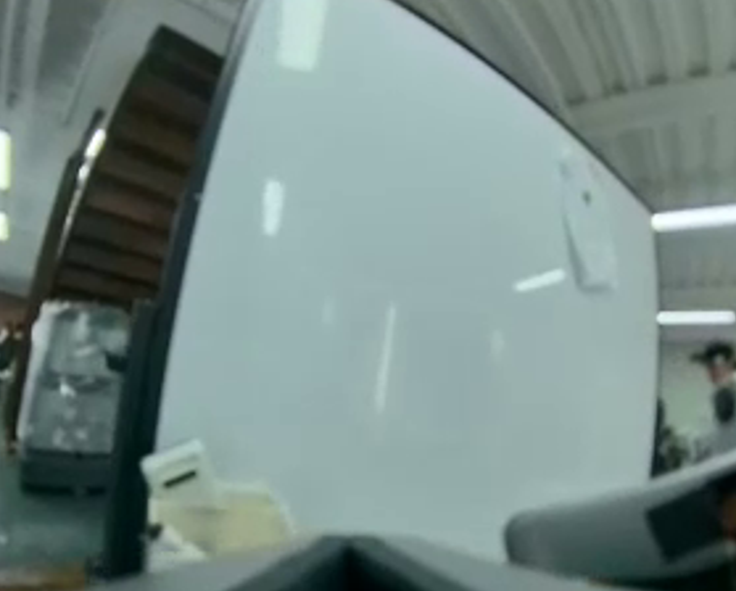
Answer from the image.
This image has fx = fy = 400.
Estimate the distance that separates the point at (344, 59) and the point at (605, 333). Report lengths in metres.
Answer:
0.758 metres
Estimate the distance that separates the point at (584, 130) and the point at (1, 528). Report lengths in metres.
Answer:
3.804 metres
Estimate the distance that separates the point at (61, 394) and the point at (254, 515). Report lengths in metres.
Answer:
2.271 metres
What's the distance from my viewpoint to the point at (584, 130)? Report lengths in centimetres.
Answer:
It's roughly 234.6 centimetres from the lens.
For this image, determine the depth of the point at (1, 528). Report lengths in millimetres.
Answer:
The point at (1, 528) sits about 1144 millimetres away.
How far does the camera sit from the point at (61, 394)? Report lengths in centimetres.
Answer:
Approximately 186.3 centimetres.
